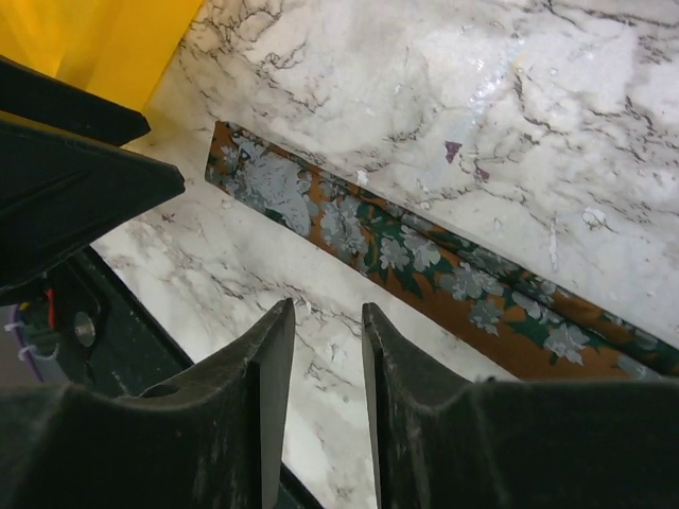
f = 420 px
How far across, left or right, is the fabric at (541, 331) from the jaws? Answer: Close to 81 millimeters right.
